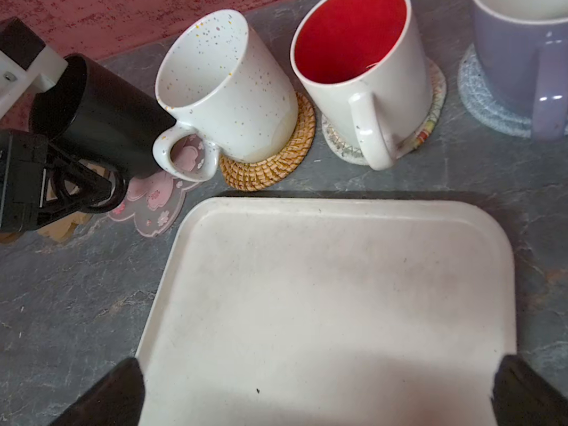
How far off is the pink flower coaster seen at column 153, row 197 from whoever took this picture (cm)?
Roughly 38.6 centimetres
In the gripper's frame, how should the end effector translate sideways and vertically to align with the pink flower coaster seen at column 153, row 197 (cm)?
Left 16.7 centimetres / down 10.6 centimetres
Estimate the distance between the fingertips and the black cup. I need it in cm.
Roughly 29.6 centimetres
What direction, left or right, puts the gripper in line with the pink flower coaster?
Left
